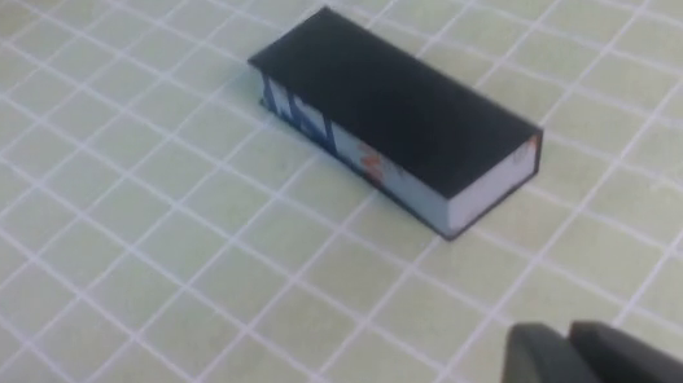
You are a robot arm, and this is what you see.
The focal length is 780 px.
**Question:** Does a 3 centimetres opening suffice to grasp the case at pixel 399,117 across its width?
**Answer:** No.

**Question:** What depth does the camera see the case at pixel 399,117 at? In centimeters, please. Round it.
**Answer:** 44 centimetres.

